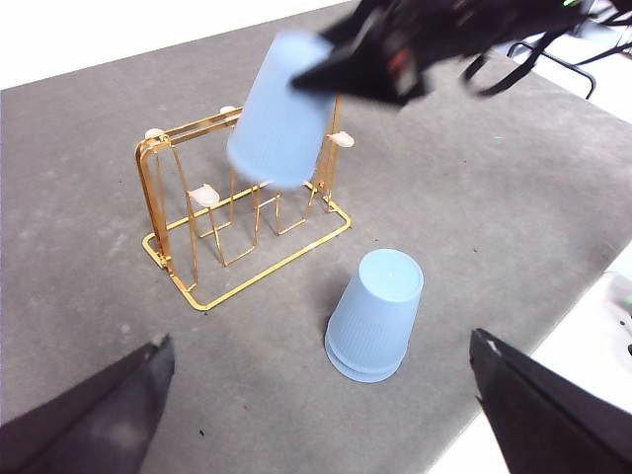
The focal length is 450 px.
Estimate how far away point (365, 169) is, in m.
0.678
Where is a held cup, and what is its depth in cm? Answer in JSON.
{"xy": [278, 110], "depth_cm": 30.9}
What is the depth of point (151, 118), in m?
0.694
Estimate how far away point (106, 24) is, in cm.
75.0
